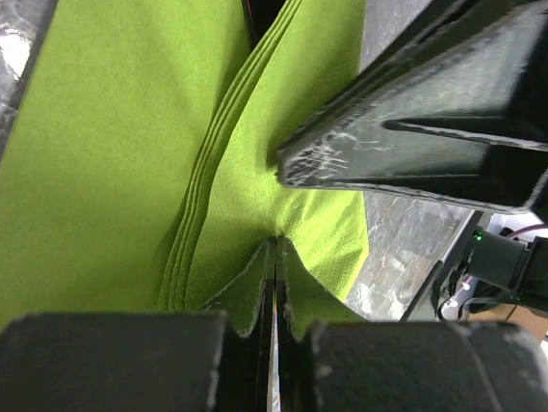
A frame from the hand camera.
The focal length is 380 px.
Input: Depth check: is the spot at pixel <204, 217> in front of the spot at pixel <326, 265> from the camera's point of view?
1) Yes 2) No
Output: 1
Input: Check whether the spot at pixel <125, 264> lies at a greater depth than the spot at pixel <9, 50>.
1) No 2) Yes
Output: 2
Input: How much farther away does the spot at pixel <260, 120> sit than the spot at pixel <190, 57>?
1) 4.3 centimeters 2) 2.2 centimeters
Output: 2
